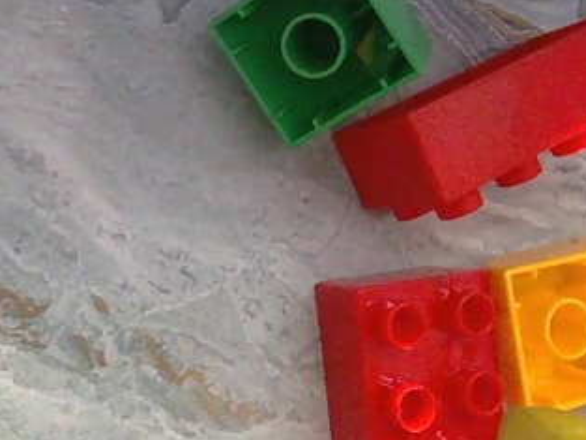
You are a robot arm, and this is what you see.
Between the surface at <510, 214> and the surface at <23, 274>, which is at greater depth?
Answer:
the surface at <510, 214>
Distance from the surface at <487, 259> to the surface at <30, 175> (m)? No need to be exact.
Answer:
0.11 meters
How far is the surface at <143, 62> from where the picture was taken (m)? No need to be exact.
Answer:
0.15 meters
